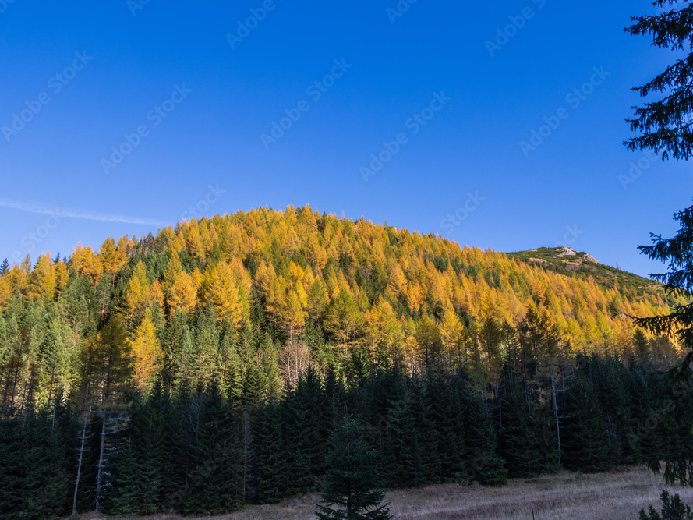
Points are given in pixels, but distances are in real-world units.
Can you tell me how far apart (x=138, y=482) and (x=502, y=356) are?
4876cm

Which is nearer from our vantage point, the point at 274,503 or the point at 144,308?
the point at 274,503

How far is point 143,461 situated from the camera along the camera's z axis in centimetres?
3590

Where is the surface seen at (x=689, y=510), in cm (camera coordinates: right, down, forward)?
(1210, 883, 1455)

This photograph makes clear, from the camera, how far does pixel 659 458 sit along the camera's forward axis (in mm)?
8409

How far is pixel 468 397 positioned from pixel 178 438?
29304 mm

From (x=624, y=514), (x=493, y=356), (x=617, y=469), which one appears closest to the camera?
(x=624, y=514)

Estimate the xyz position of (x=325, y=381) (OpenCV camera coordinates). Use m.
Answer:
(-2.29, 13.29, 45.49)

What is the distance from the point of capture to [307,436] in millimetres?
40412

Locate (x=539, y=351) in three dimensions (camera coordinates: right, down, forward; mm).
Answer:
(22062, 10417, 47270)

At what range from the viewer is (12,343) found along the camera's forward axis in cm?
5077

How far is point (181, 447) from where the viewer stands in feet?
122

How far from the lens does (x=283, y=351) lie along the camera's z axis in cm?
6254

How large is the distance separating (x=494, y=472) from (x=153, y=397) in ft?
108

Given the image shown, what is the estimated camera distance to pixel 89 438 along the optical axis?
36639 millimetres

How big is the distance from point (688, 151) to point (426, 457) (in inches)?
1518

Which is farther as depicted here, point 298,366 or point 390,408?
point 298,366

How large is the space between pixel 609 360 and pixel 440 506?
159ft

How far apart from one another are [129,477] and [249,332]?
2750 cm

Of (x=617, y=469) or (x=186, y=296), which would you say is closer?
(x=617, y=469)

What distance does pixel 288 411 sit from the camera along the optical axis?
41622 mm

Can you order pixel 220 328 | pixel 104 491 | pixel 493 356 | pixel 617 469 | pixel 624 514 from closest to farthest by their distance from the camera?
pixel 624 514 < pixel 104 491 < pixel 617 469 < pixel 493 356 < pixel 220 328

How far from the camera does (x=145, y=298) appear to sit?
220ft
